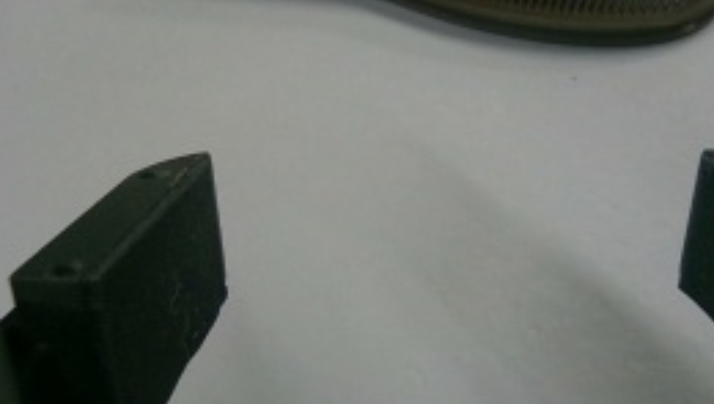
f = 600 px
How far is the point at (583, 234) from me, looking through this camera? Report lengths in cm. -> ~13.6 centimeters.
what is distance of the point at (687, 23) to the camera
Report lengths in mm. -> ~149 millimeters.
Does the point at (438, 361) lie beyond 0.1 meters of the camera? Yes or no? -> Yes.
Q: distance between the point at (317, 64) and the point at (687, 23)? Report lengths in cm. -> ~10.8 centimeters.
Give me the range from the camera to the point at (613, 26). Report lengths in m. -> ~0.154 meters.
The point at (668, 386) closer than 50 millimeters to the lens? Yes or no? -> No.
